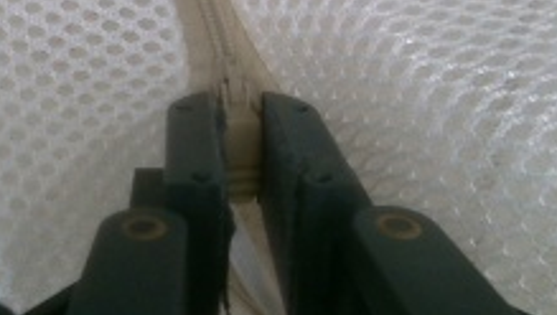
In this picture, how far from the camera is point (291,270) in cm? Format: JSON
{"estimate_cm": 7.5}
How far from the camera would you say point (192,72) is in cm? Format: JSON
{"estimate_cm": 9.2}
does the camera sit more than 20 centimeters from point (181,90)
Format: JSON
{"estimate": false}
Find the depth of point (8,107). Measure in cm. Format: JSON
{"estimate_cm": 8.6}
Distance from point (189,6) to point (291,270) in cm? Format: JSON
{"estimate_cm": 4.7}
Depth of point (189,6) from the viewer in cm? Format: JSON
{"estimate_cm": 9.3}
